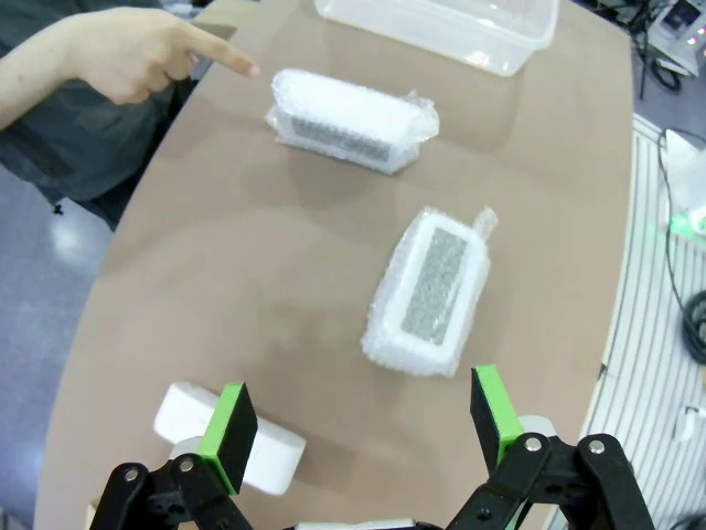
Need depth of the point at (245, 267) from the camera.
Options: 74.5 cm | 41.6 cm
41.6 cm
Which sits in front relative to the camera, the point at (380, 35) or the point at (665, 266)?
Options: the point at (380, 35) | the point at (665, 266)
the point at (380, 35)
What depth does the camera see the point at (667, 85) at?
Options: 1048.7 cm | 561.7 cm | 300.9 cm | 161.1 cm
161.1 cm
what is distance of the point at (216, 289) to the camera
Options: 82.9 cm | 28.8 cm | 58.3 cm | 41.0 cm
41.0 cm
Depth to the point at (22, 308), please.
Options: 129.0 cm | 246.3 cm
129.0 cm
